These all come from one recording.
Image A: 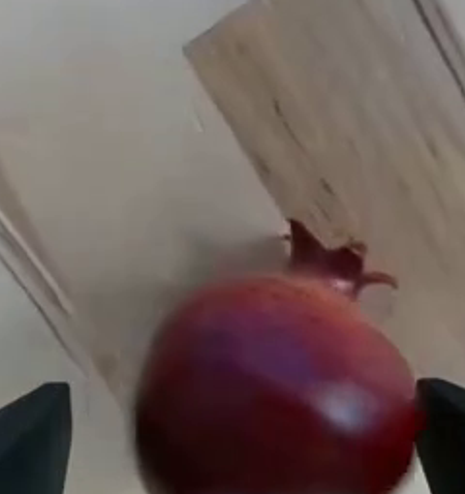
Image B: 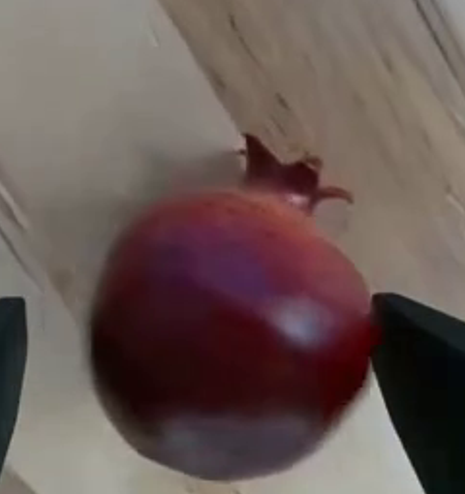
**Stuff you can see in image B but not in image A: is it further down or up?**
down

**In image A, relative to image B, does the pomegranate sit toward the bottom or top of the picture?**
bottom

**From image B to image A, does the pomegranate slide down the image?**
yes

